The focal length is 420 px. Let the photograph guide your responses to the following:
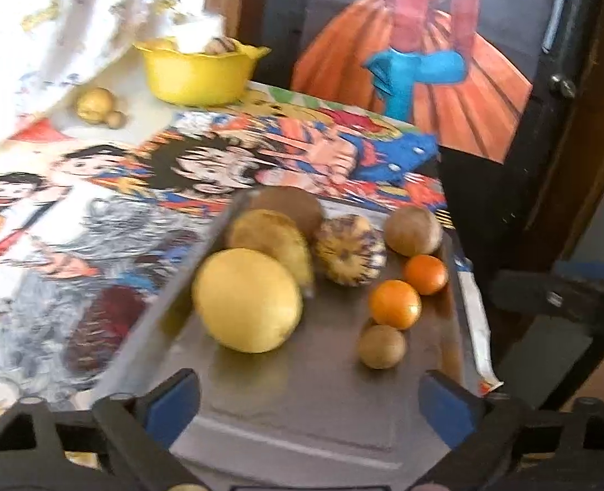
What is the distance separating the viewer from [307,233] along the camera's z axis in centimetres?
30.8

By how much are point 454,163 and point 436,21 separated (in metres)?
0.382

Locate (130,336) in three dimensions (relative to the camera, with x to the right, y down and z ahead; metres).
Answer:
(-0.095, 0.049, 0.212)

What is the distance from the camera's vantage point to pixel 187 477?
0.064m

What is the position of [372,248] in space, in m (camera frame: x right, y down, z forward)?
(0.049, 0.002, 0.287)

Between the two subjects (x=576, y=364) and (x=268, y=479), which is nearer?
(x=268, y=479)

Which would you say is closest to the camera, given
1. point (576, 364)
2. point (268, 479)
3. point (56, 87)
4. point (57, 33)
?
point (268, 479)

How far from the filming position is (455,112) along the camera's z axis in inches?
38.02

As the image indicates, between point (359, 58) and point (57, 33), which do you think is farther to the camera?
point (359, 58)

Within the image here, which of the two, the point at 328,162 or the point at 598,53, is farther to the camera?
the point at 598,53

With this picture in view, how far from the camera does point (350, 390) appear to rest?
22.4 centimetres

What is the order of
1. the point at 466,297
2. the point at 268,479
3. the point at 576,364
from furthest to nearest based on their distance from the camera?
the point at 576,364
the point at 466,297
the point at 268,479

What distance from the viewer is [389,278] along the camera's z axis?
1.064 ft

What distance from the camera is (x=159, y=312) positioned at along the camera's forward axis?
0.232m

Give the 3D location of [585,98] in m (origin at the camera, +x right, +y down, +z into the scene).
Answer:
(0.721, -0.392, 0.830)

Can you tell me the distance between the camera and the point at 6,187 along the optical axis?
13.62 inches

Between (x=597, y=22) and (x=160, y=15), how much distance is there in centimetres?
104.6

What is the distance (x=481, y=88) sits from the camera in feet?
3.025

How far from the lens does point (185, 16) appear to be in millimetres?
562

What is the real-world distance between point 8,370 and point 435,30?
1.018 m

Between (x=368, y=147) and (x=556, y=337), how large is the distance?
67.6 cm

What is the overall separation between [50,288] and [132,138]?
30.6 centimetres

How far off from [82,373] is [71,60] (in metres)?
0.443
